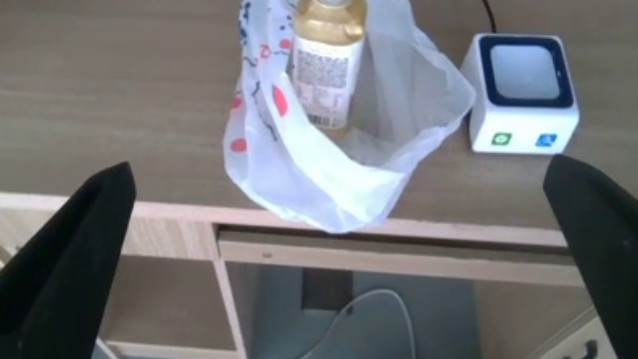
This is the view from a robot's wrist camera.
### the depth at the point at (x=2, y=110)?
Estimated at 0.526 meters.

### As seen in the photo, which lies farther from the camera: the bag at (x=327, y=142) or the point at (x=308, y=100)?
The point at (x=308, y=100) is farther.

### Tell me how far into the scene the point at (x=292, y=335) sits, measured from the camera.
It's about 1.087 meters away.

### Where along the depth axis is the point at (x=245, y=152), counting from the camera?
Maybe 0.461 meters.

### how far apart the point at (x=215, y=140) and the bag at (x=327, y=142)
Straight line: 0.155 meters.

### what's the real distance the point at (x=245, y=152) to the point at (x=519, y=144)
I'd say 0.259 meters.

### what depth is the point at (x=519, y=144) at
Around 0.520 meters.

